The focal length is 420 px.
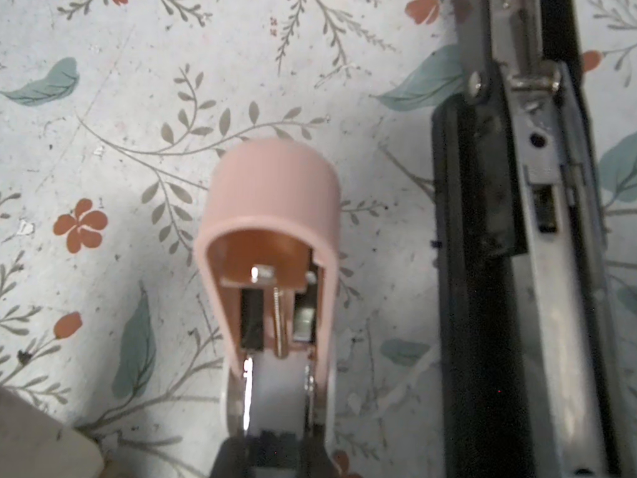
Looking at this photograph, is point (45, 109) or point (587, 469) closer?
point (587, 469)

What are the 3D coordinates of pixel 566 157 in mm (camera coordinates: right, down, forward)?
(55, -18, 101)

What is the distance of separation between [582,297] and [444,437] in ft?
0.17

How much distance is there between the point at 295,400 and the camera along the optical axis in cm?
10.0

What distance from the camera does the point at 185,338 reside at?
0.408 ft

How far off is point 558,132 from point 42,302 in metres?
0.15

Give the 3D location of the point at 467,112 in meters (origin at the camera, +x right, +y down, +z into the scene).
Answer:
(0.041, -0.034, 0.122)

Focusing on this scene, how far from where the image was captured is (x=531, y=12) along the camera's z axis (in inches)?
4.30

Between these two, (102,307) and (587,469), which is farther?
(102,307)

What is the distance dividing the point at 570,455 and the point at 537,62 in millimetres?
83

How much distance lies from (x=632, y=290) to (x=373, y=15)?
108mm

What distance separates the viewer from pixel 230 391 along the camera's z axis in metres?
0.10

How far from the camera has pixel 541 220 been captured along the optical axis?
102 mm

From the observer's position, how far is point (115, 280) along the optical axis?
0.414ft

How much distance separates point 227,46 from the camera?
137 mm

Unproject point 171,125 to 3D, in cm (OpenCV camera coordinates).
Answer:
(-4.9, -3.5, 13.3)

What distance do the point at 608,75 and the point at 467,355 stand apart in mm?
93

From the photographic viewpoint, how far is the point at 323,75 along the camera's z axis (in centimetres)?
13.6

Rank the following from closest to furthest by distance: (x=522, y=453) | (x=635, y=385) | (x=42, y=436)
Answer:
(x=42, y=436) → (x=522, y=453) → (x=635, y=385)

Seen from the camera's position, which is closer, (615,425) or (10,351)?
(615,425)

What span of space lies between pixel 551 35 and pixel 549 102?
0.02 m

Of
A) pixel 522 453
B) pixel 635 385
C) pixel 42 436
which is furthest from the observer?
pixel 635 385

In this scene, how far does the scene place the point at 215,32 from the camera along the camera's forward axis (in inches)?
5.44
